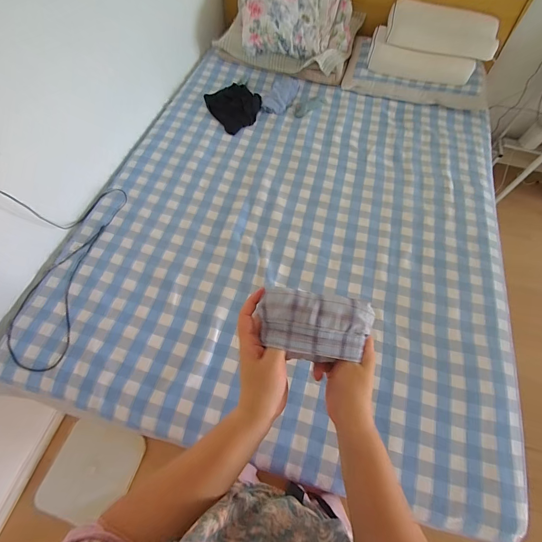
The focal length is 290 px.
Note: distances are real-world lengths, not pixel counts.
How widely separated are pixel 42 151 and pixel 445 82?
1.772 metres

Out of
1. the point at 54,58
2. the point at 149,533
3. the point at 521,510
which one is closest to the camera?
the point at 149,533

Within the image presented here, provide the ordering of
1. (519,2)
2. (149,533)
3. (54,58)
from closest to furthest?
(149,533), (54,58), (519,2)

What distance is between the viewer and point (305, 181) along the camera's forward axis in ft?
3.779

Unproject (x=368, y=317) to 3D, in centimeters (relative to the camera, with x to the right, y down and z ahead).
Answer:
(12.3, 5.7, 36.7)

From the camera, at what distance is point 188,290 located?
94.3cm

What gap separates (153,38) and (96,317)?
131.7 cm

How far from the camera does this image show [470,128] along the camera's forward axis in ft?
4.323

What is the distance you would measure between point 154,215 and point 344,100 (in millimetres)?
1054

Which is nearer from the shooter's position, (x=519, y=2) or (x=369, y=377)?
(x=369, y=377)

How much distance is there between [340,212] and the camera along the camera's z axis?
1.082 m

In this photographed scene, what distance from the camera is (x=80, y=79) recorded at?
3.904 ft

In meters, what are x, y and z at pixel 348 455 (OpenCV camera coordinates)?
(0.089, 0.210, 0.340)

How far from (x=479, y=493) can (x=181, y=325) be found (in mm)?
888

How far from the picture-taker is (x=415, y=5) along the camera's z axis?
3.924ft

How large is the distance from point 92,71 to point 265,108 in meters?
0.733

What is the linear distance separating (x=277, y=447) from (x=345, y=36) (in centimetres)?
170.9

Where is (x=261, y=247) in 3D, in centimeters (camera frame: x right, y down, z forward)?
(-2.9, -8.2, 101.2)

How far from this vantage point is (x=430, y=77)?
4.373 ft

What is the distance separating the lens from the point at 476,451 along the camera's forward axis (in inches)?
29.78

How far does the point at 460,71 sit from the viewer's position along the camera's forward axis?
1.288 metres

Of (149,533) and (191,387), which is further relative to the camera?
(191,387)
